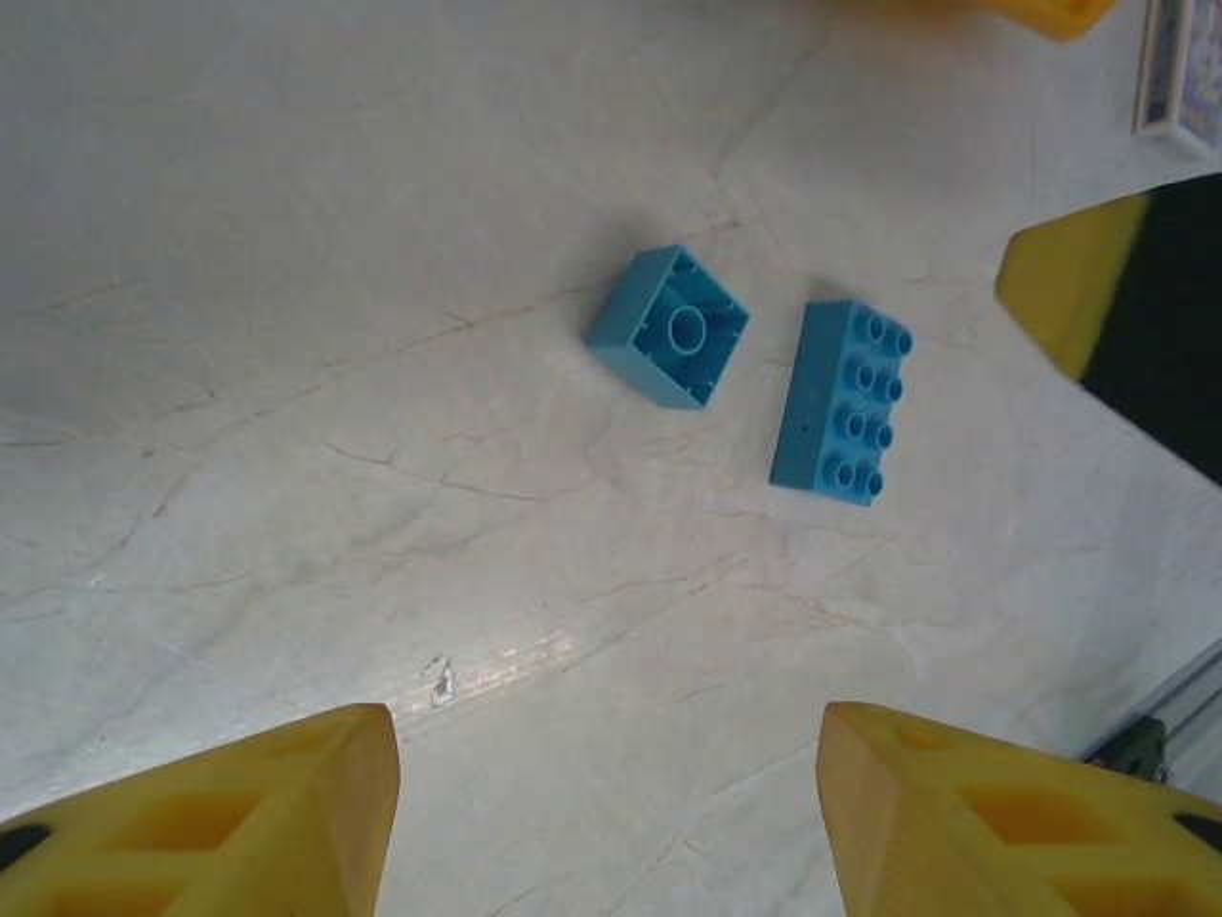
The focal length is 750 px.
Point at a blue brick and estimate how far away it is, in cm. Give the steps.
Pixel: (669, 329)
Edge pixels: (638, 386), (705, 270)
Size in the image = √((705 - 638)² + (386 - 270)²) = 134 px
True size ≈ 3.5 cm
Depth = focal length · true size / size in the image = 750 · 3.5 / 134 = 19.6 cm
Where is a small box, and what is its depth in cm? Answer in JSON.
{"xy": [1180, 58], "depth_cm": 36.5}
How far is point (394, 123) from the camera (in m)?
0.171
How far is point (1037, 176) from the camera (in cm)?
33.2
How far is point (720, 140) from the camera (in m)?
0.226
